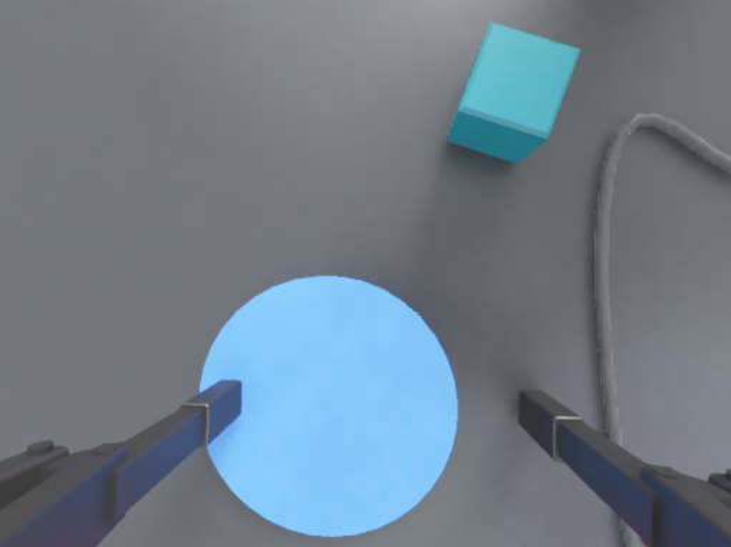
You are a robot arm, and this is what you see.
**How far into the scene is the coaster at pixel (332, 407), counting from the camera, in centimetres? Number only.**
14.0

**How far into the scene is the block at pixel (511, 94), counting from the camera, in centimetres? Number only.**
11.0

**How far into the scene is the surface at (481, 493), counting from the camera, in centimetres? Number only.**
14.1

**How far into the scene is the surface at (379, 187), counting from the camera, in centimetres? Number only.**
14.2

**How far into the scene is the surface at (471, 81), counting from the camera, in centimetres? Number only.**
11.1

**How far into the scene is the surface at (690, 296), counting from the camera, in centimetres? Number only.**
13.4

